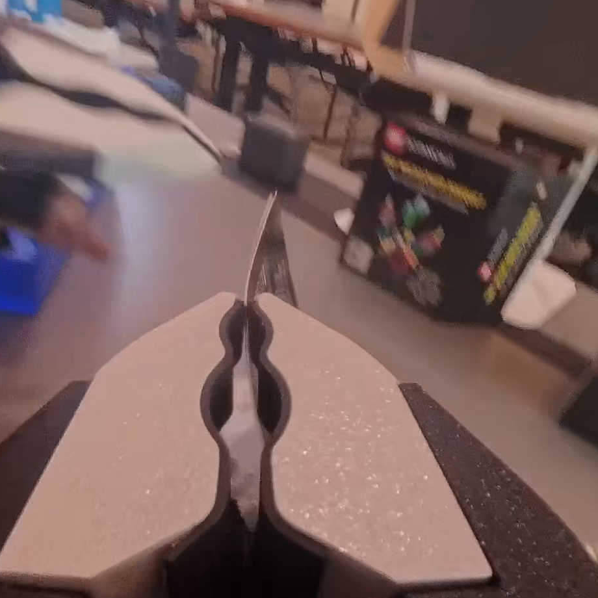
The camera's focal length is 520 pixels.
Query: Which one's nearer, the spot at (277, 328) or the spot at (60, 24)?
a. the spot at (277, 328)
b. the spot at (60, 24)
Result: a
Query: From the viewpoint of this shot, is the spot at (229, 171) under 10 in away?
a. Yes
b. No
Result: b
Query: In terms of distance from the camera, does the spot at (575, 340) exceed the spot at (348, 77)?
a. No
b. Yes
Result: a
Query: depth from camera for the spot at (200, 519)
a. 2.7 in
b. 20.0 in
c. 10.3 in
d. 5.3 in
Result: a
